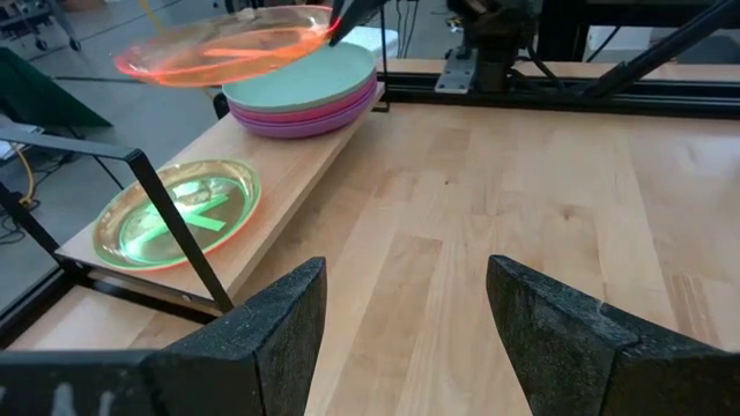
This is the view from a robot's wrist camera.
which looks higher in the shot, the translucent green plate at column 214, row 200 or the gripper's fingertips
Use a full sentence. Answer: In the shot, the translucent green plate at column 214, row 200 appears higher than the gripper's fingertips.
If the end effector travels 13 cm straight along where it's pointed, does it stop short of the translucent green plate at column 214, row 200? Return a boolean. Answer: true
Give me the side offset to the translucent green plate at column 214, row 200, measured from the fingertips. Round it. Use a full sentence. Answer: To be in line with the translucent green plate at column 214, row 200, the fingertips should slide 7 in to the left.
